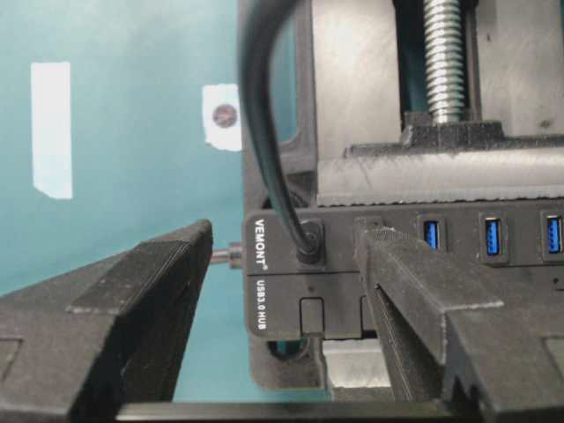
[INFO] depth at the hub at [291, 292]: 19.7 centimetres.
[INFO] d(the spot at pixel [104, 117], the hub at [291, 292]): 12.8 centimetres.
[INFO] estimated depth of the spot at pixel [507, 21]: 22.6 centimetres.
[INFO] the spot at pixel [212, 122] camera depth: 25.9 centimetres.
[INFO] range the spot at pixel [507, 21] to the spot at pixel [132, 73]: 16.2 centimetres.
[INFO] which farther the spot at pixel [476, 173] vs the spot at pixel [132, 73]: The spot at pixel [132, 73].
